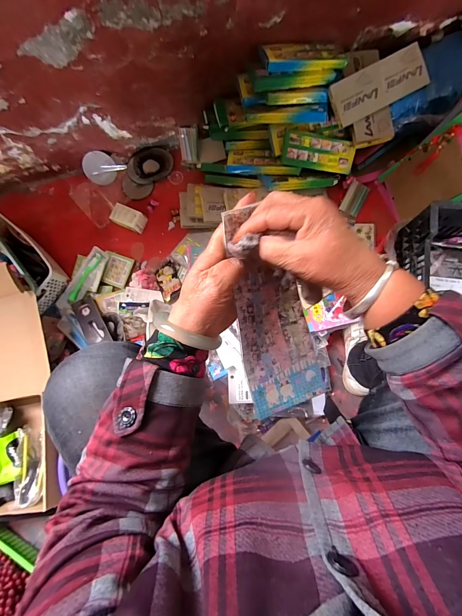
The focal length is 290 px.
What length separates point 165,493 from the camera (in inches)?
11.27

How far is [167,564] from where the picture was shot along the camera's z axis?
193 mm

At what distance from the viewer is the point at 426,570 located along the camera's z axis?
0.166 meters

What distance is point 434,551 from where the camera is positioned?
0.171m

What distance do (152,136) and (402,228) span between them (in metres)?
0.709

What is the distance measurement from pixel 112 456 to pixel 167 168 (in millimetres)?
805

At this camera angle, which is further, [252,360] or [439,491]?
[252,360]

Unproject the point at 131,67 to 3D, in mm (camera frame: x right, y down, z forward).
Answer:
(-213, -513, 628)

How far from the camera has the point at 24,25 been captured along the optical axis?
514 millimetres

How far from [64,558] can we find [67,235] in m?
0.932

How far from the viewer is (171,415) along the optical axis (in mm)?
282

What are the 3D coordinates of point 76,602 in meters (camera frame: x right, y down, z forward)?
(-0.097, 0.185, 0.185)

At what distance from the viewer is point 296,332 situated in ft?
1.220

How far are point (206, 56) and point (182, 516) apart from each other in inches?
32.57

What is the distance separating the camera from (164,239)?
33.93 inches

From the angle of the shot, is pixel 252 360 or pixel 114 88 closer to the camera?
pixel 252 360

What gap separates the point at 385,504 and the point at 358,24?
2.864 feet

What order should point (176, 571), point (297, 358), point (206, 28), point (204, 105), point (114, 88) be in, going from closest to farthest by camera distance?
1. point (176, 571)
2. point (297, 358)
3. point (206, 28)
4. point (114, 88)
5. point (204, 105)

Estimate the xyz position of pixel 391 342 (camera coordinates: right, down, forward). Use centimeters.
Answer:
(13.6, 2.9, 24.9)

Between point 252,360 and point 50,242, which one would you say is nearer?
point 252,360

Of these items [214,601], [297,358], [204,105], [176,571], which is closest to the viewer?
[214,601]

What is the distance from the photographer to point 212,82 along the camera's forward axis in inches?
28.22

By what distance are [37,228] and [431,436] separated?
1.134 metres
